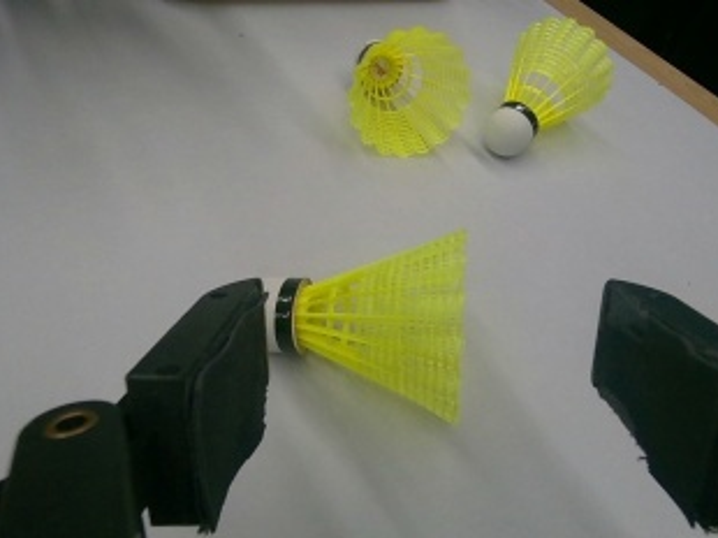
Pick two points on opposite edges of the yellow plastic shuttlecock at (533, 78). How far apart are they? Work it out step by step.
Actual size ≈ 5.0 cm
Edge pixels: (516, 52), (562, 121)
Size in pixels = √((562 - 516)² + (121 - 52)²) = 83 px
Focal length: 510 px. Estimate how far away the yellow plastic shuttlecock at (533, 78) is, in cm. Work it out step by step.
Distance from the camera = focal length × actual size / size in pixels = 510 × 5.0 / 83 = 30.7 cm
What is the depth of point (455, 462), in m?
0.173
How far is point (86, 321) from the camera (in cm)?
17.8
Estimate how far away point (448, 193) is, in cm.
26.1
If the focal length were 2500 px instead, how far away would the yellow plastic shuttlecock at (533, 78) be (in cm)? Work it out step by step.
Distance from the camera = focal length × actual size / size in pixels = 2500 × 5.0 / 83 = 150.6 cm
